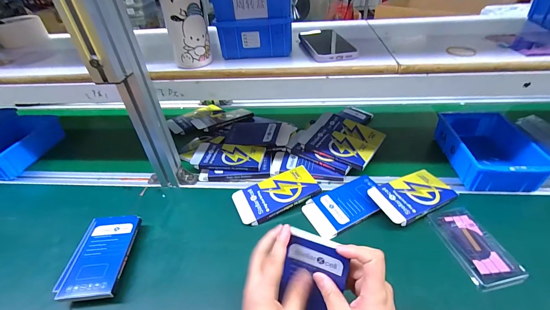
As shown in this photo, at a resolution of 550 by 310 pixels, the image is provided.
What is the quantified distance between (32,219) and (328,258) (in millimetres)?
565

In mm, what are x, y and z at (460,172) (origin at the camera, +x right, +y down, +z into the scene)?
(364, 35, 536)

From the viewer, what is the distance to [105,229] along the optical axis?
46.5 cm

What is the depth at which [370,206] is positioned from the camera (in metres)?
0.483

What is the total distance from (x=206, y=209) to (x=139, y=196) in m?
0.153

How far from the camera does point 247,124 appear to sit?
2.178 feet

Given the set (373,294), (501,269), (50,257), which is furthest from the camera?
(50,257)

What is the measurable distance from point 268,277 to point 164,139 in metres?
0.336

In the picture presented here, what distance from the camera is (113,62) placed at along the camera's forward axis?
379mm

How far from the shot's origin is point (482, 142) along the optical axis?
23.71 inches

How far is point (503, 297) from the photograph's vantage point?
0.554m

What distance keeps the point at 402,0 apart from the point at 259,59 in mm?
2124

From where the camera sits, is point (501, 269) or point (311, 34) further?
point (311, 34)

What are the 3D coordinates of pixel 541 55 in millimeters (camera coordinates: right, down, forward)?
(403, -150, 412)

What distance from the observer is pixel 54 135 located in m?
0.714

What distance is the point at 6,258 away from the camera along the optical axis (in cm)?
46.4

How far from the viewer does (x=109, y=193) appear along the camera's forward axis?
566mm

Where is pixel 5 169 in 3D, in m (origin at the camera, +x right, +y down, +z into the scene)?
(-0.588, 0.031, 0.594)

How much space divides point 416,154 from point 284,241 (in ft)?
2.060

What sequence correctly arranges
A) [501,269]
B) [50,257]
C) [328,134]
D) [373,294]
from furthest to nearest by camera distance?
[328,134]
[50,257]
[501,269]
[373,294]

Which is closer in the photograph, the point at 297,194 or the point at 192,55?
the point at 192,55

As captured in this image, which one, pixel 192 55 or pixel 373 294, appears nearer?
pixel 373 294

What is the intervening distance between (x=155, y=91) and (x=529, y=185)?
68.0cm
